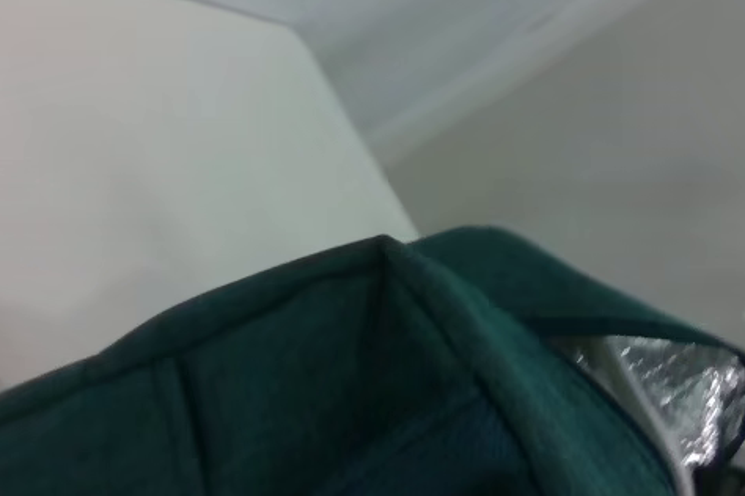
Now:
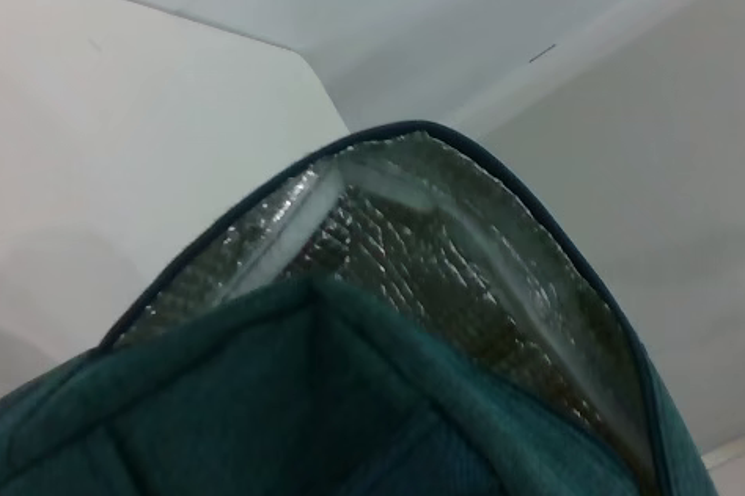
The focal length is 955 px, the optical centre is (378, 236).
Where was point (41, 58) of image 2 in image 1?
[27, 42]
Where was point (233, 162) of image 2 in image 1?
[224, 142]
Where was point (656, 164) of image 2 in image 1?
[659, 134]
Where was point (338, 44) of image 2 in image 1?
[335, 17]
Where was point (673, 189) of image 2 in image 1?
[676, 159]
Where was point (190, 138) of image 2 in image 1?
[181, 119]
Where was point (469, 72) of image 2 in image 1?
[470, 43]
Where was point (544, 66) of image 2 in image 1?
[547, 35]
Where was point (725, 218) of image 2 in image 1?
[727, 190]
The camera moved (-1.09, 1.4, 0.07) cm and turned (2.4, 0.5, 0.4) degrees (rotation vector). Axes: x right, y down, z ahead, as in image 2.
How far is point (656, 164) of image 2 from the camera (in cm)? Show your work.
Same point in image 1: (659, 134)
Lens distortion: small
With the camera's turn undone = (659, 134) rotated by (-2.4, -0.5, -0.4) degrees = (648, 173)
Parallax in y = 173 - 164 = 9 px, too small to triangulate
Depth by eye: about 141.1 cm
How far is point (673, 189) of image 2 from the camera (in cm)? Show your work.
Same point in image 1: (676, 159)
Lens distortion: small
With the camera's turn undone = (676, 159) rotated by (-2.4, -0.5, -0.4) degrees = (666, 197)
Parallax in y = 197 - 189 = 8 px, too small to triangulate
Depth by eye: about 141.3 cm
